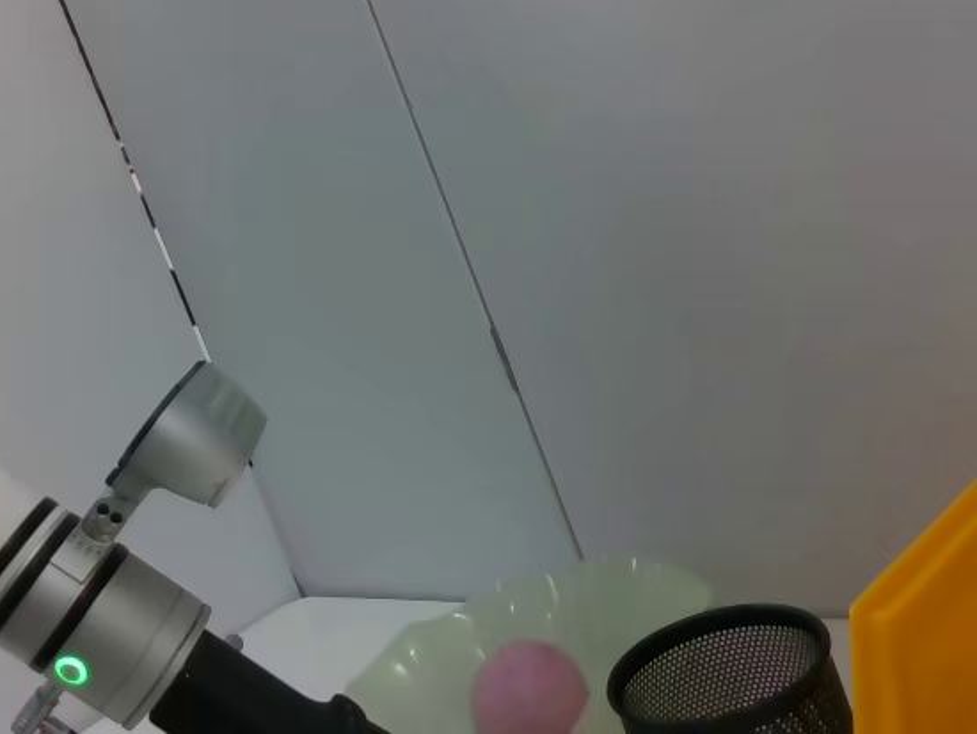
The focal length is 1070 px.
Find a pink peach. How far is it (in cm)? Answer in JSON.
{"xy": [530, 685], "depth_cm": 55.8}
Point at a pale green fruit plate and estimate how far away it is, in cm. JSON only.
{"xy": [622, 599], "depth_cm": 64.0}
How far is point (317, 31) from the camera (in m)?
0.758
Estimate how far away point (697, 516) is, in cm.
66.3
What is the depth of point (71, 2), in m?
0.983
